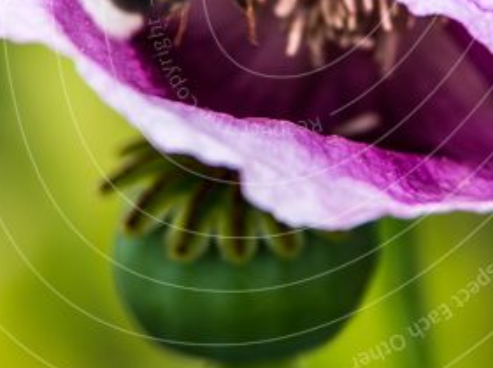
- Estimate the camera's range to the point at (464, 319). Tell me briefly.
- About 25.5 centimetres from the camera.
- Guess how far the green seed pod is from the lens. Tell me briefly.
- The depth is 18.9 centimetres.
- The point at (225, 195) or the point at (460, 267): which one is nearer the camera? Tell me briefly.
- Looks like the point at (225, 195).
